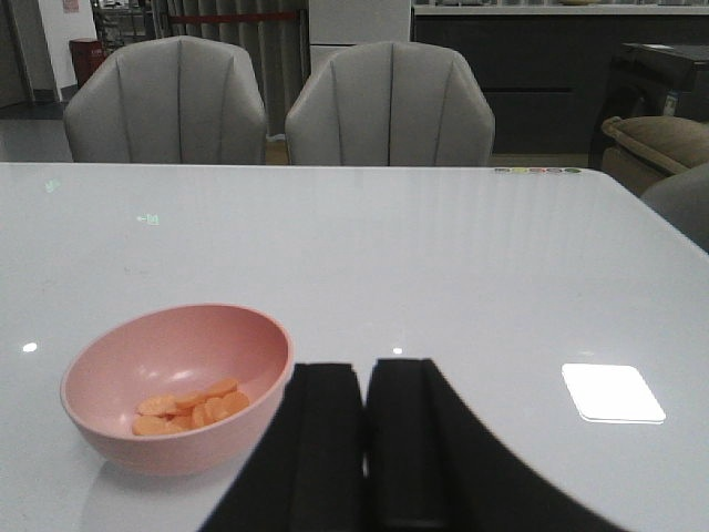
Along the viewing direction, how far away is the spot at pixel (351,80)? Roughly is fine.
Answer:
1.3 metres
Any idea how far the spot at pixel (619,74) is from the spot at pixel (95,220)? Roughly is fine.
Answer:
1.9 metres
Please identify which of the spot at pixel (95,220) and the spot at pixel (619,74) is nearest the camera.
Answer:
the spot at pixel (95,220)
How far from the camera would you say the spot at pixel (188,146) is? Roughly is fine.
Answer:
1.4 metres
Using depth, how far is the spot at pixel (351,80) from the spot at pixel (554,368)? Roughly is fine.
Answer:
1.0 metres
How far is the spot at pixel (474,92) from me, looking through this camera? Roughly is fine.
Answer:
1.2 metres
Which has the larger depth value, the spot at pixel (131,297) or the spot at pixel (554,368)?
Answer:
the spot at pixel (131,297)
Measure how far the spot at pixel (188,146) and the spot at pixel (474,92) are from each other. Roughly is fine.
Answer:
0.7 metres
